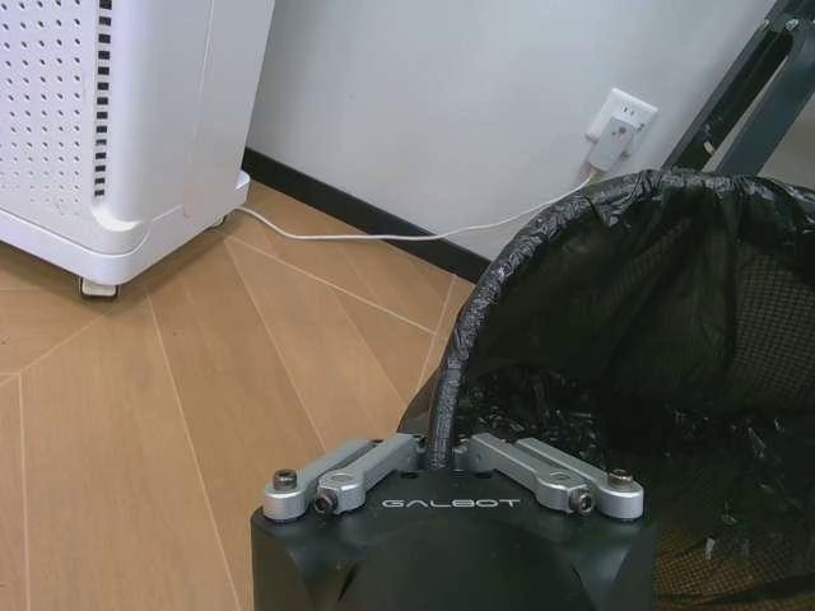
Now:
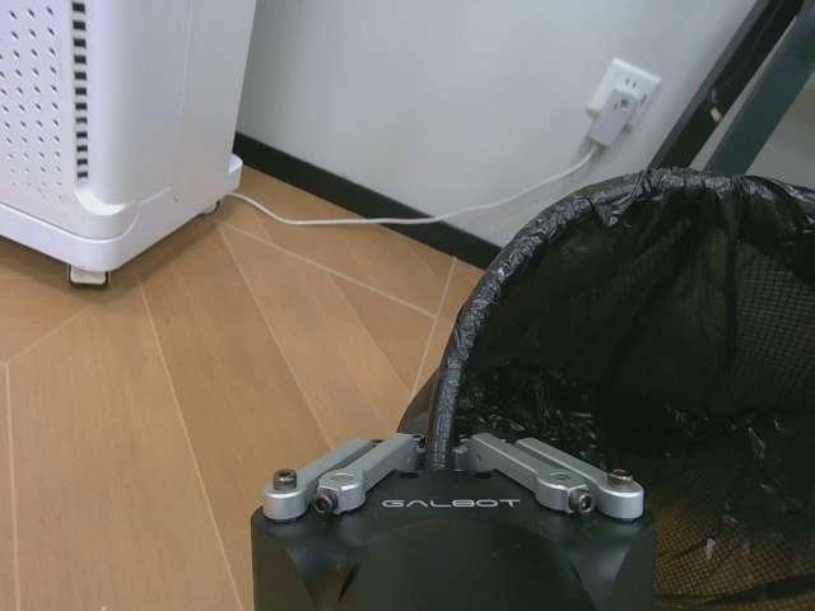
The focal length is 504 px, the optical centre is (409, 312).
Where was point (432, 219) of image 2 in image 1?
[433, 237]
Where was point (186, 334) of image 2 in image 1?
[192, 346]
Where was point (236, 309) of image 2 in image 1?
[240, 323]
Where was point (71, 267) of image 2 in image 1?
[83, 280]
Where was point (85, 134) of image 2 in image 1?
[104, 154]
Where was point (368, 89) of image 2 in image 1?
[374, 109]
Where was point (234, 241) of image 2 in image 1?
[240, 254]
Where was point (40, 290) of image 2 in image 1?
[51, 301]
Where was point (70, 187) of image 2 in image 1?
[87, 204]
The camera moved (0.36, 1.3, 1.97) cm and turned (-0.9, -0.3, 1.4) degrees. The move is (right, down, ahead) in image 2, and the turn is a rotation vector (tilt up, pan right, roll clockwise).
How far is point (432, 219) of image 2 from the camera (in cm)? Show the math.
In image 1: (433, 237)
Lens distortion: small
Corrected for the turn = (433, 237) rotated by (0.9, 0.3, -1.4) degrees = (434, 228)
Shift in y = 228 - 219 = 9 px, too small to triangulate
Depth ≈ 98.3 cm
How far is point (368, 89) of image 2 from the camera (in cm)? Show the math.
In image 1: (374, 109)
Lens distortion: small
Corrected for the turn = (374, 109) rotated by (0.9, 0.3, -1.4) degrees = (371, 101)
Shift in y = 101 - 89 = 12 px
Pixels from centre = 101 - 312 = -211 px
Depth = (focal length × move down - pixels from centre × move ahead) / shift = (504 × 1.3 - (-211) × 1.97) / 12 = (655.2 - (-415.67)) / 12 = 1070.87 / 12 = 89.2 cm
